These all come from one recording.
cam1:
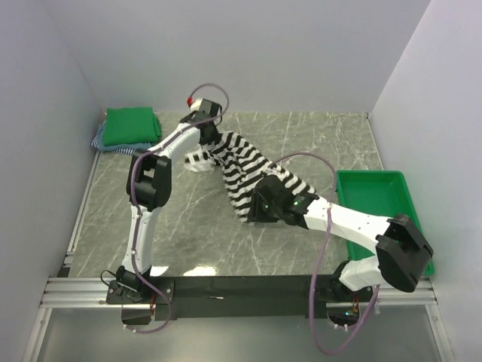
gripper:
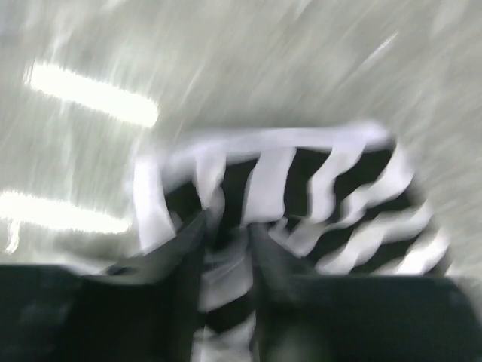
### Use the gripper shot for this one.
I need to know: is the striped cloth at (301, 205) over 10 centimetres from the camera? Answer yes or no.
Yes

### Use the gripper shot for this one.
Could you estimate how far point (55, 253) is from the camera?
Close to 17.7 centimetres.

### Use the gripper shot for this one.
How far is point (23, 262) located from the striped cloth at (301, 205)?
About 16.9 centimetres apart.

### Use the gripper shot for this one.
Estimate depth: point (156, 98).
Roughly 17.0 centimetres from the viewpoint.

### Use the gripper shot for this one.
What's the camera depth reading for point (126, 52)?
It's about 16.3 centimetres away.

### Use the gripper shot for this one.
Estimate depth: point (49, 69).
Depth: 15.8 centimetres.

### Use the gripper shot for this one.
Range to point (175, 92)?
I'd say 17.2 centimetres.

